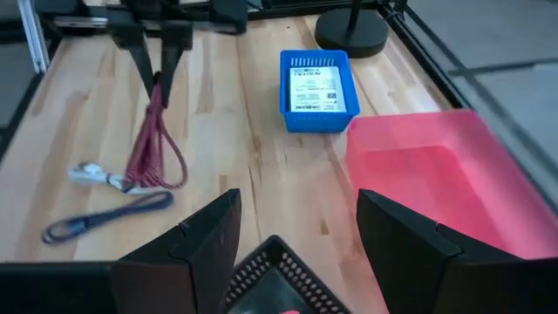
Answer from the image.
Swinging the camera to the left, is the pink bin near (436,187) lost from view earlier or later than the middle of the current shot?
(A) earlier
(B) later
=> (A) earlier
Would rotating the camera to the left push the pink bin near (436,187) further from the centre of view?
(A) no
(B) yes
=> (B) yes
